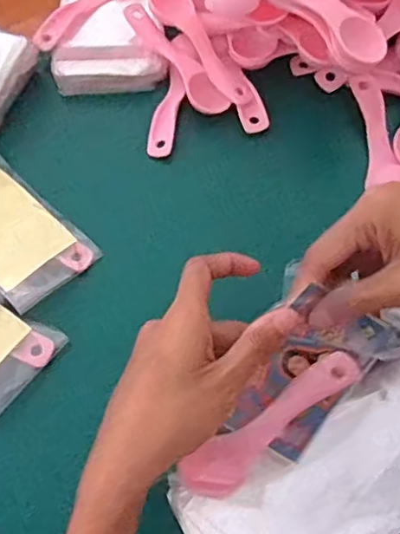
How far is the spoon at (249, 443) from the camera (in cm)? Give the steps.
Edge pixels: (187, 489), (359, 365)
Physical size across the line of sight: about 11.6 cm
Size in pixels = sqrt((359 - 187)^2 + (489 - 365)^2) = 212 px
Focal length: about 580 px
Depth = focal length * physical size / size in pixels = 580 * 11.6 / 212 = 31.7 cm
